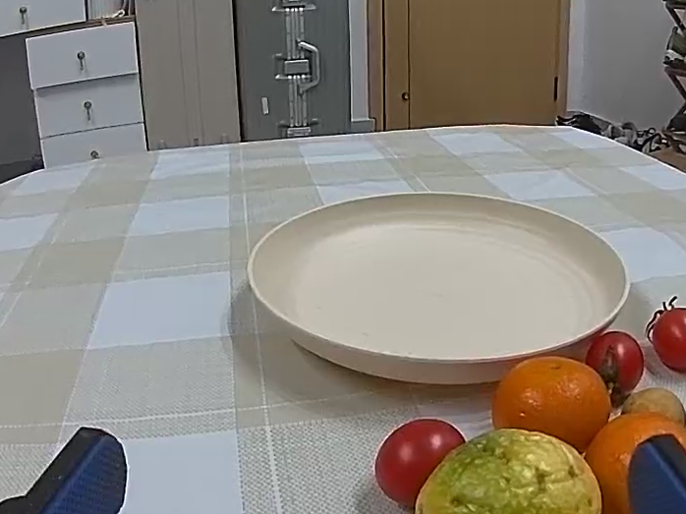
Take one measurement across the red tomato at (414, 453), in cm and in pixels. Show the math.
True size: about 3.0 cm
Edge pixels: (383, 492), (441, 421)
Size in the image = sqrt((441 - 383)^2 + (492 - 421)^2) = 92 px
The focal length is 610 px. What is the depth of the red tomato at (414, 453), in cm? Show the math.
Distance = focal length * true size / size in the image = 610 * 3.0 / 92 = 19.9 cm
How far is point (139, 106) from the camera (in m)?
1.900
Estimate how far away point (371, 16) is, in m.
2.568
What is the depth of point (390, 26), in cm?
261.6
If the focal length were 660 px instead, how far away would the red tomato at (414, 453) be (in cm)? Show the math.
Distance = focal length * true size / size in the image = 660 * 3.0 / 92 = 21.5 cm
